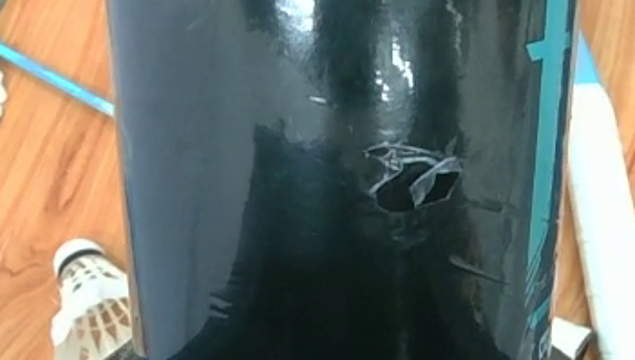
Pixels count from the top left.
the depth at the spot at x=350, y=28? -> Maybe 0.085 m.
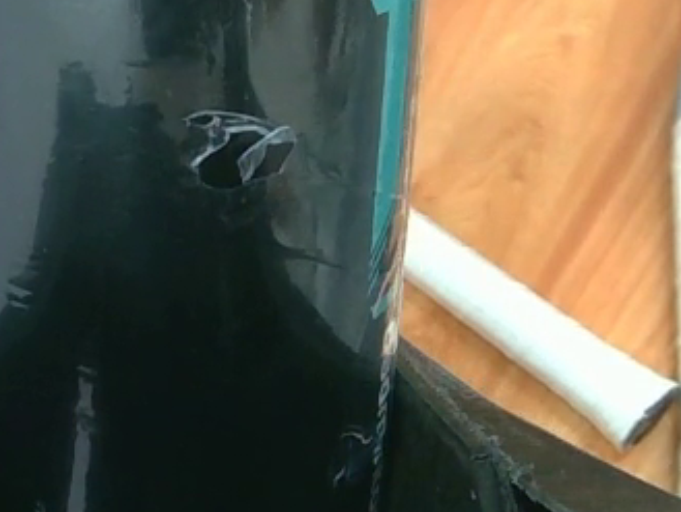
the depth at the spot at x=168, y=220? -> Maybe 0.090 m.
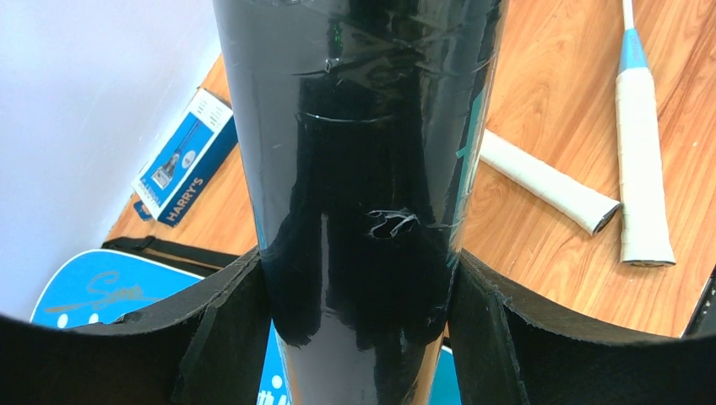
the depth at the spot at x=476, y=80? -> Maybe 0.078 m.
